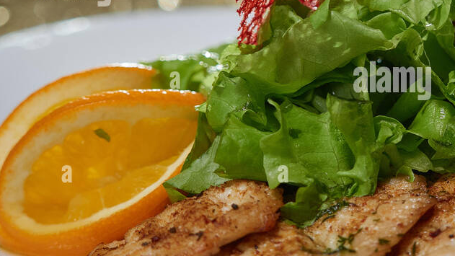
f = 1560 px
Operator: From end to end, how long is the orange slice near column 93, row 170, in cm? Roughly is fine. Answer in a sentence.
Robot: The object referred to as the orange slice near column 93, row 170 is roughly 7cm long.
